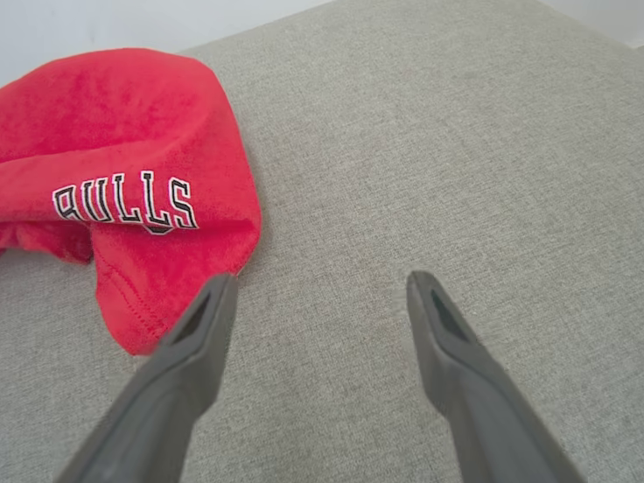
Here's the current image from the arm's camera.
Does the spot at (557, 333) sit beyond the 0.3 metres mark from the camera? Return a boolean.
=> false
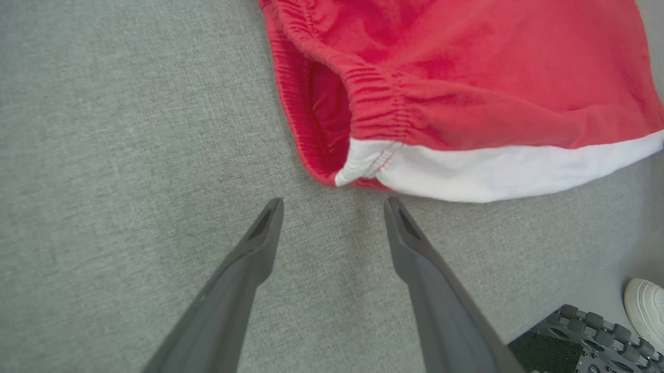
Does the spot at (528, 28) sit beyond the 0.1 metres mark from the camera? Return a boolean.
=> true
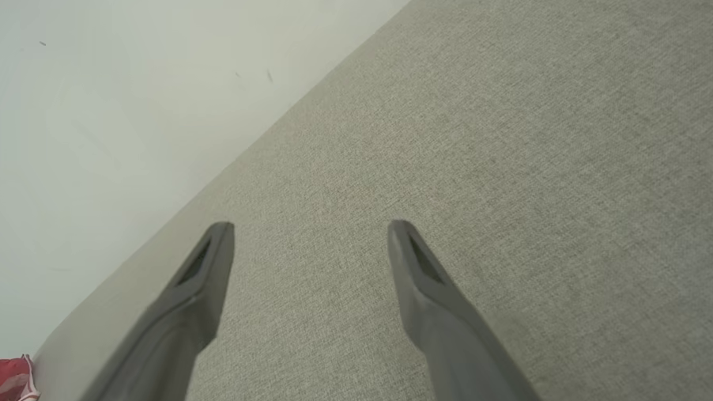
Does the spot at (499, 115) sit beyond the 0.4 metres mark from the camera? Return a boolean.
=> false
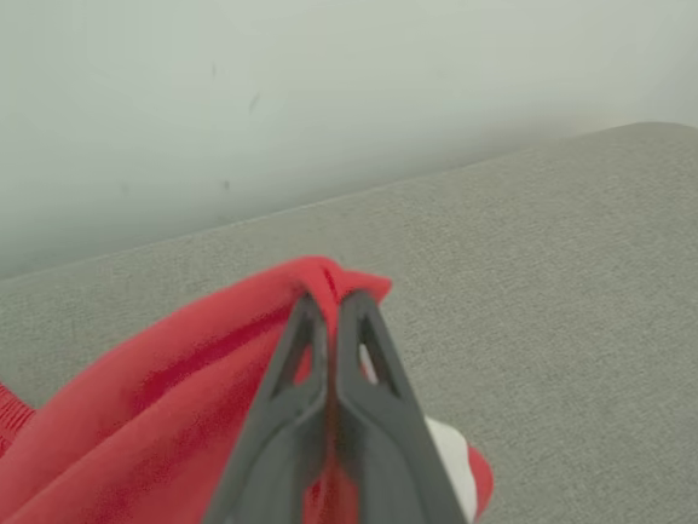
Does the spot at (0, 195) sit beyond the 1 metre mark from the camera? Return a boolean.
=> false
